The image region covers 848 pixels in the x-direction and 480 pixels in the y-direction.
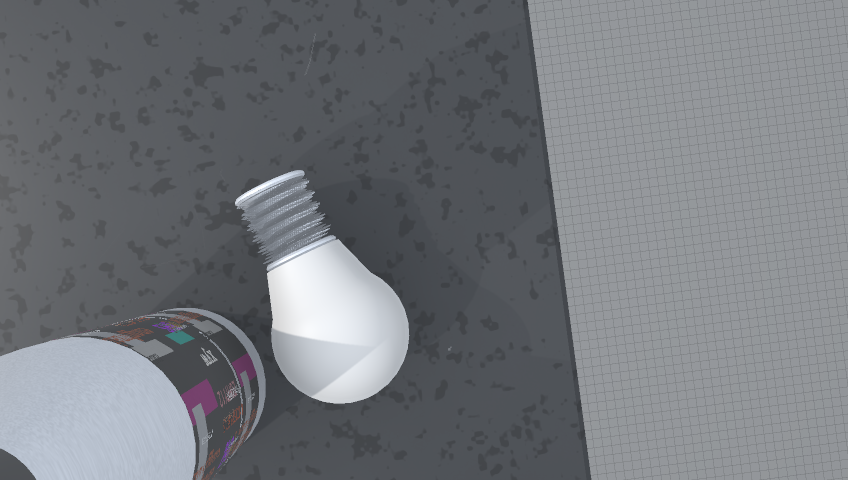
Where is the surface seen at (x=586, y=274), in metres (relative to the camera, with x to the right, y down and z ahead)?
(0.185, 0.039, 1.133)

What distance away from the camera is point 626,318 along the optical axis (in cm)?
113.3

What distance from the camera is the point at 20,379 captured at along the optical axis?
0.694 ft

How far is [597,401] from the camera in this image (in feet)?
3.719

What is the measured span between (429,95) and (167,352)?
0.140 metres

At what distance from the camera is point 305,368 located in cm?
31.0

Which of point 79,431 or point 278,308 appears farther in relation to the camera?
point 278,308

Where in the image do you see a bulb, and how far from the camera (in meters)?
[323,299], 0.310 meters

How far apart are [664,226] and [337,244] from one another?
0.865 metres

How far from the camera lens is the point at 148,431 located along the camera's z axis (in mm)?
219

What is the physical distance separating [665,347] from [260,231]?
0.881 meters

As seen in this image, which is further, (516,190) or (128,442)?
(516,190)

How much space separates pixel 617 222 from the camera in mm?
1134

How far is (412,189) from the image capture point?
1.152 feet

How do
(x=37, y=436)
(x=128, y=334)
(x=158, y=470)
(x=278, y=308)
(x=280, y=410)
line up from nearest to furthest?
1. (x=37, y=436)
2. (x=158, y=470)
3. (x=128, y=334)
4. (x=278, y=308)
5. (x=280, y=410)

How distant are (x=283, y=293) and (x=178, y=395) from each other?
78 millimetres

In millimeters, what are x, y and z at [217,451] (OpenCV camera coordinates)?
(-56, 58, 271)

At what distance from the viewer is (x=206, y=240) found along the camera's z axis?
351 millimetres
